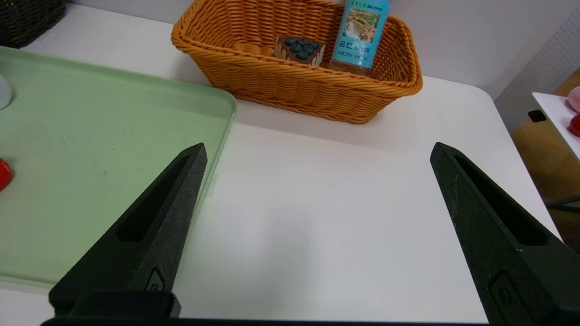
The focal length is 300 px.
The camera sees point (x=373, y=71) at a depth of 46 centimeters.
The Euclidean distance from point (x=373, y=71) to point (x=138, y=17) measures 41 centimeters.
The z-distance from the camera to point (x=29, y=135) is 31 centimeters.
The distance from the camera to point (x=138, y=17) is 50 centimeters.
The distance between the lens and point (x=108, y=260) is 7 centimeters.
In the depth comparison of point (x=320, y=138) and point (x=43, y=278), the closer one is point (x=43, y=278).
